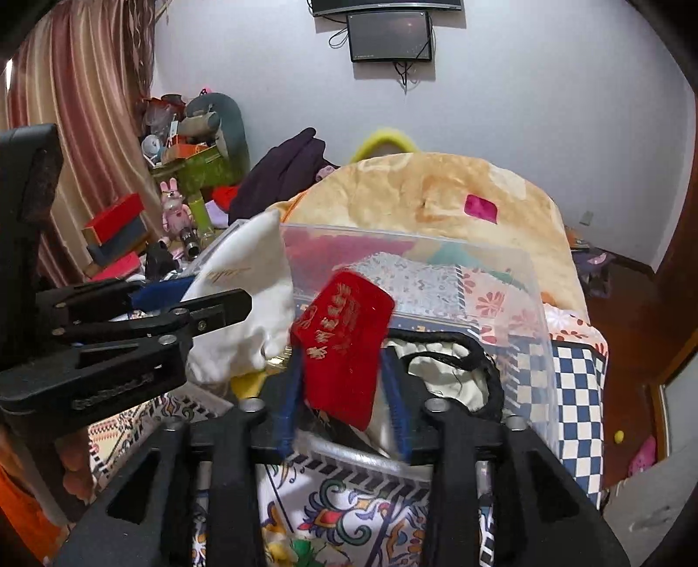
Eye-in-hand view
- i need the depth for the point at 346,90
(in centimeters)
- 114.2 centimeters
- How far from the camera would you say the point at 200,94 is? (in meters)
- 1.289 meters
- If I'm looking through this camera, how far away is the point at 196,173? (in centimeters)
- 127.5 centimeters
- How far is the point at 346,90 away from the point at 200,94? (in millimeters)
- 1030 millimeters
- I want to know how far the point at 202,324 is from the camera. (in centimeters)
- 11.4 centimeters
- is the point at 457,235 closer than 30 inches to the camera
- yes
